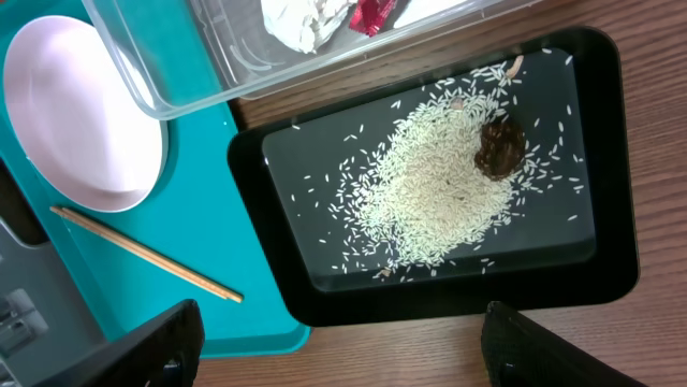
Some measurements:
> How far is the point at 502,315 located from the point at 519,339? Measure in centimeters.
0.9 centimeters.
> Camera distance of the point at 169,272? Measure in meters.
0.402 meters.
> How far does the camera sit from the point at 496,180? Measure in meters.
0.267 meters.
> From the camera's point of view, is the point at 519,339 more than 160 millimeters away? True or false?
False.
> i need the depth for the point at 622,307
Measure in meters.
0.279 meters.
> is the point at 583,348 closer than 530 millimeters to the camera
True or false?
True.
